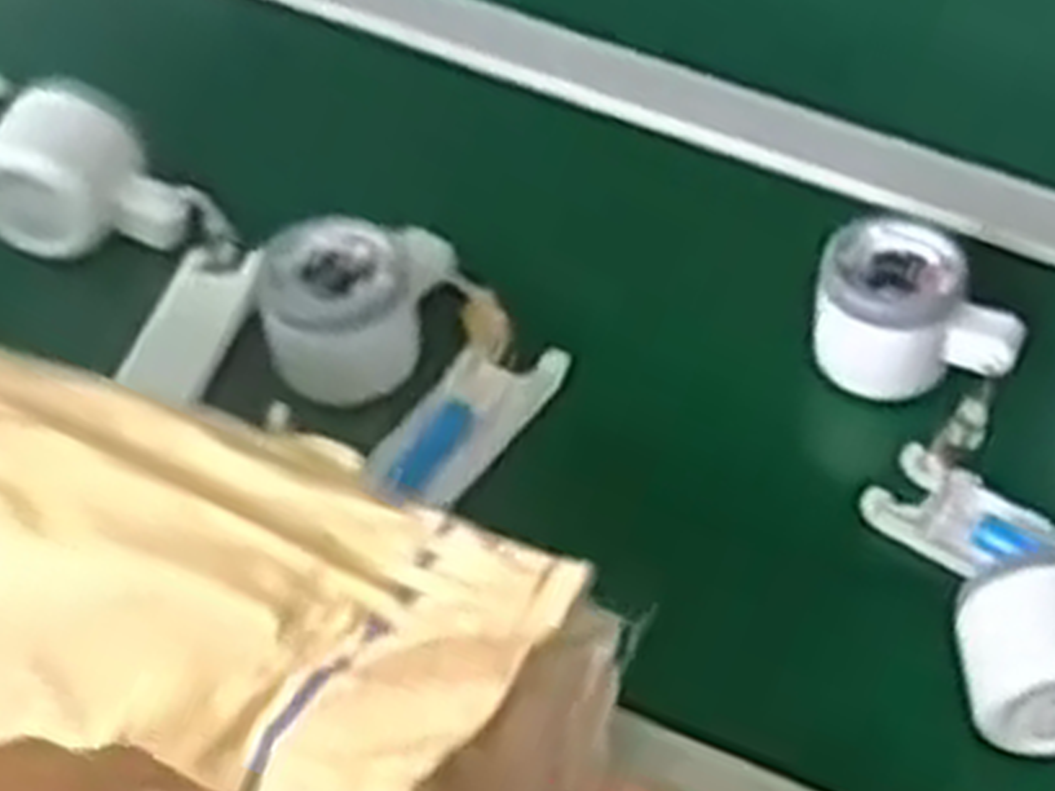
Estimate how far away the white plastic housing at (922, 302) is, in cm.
76.6
